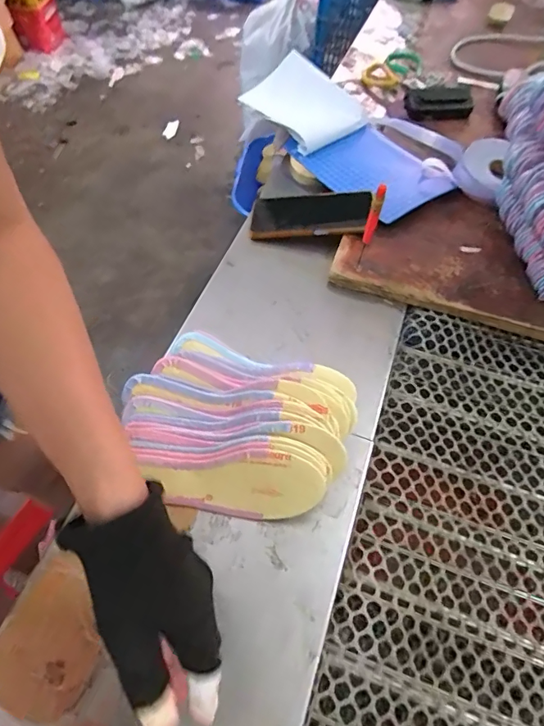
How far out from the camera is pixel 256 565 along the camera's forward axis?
0.388m

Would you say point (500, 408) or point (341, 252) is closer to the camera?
point (500, 408)

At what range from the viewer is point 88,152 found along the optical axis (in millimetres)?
2131

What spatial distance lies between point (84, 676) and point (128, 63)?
2788 millimetres

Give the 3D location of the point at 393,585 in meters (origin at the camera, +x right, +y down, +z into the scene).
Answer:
(0.102, 0.187, 0.395)

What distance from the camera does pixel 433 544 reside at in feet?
1.379

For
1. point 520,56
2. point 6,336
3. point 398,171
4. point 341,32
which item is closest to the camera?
point 6,336

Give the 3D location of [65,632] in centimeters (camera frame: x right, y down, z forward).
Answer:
(-15.9, 20.6, 34.9)

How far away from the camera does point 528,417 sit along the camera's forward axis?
0.498 meters

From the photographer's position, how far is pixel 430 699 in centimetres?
36.2

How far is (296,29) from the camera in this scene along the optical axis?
70.96 inches

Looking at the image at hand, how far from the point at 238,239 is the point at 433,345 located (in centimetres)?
27.7

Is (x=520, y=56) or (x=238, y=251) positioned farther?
(x=520, y=56)

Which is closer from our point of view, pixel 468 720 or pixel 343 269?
pixel 468 720

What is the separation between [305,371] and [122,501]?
0.240 meters

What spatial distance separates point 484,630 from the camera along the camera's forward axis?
1.275 feet

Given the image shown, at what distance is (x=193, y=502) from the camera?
1.328 feet

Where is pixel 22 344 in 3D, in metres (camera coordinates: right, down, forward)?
(-0.148, -0.011, 0.266)

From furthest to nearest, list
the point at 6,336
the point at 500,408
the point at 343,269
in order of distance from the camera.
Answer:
the point at 343,269 > the point at 500,408 > the point at 6,336

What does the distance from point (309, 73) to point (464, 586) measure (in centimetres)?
70.6

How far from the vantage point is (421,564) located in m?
0.401

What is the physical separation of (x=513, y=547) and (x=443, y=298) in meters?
0.266

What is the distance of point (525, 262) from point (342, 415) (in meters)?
0.317
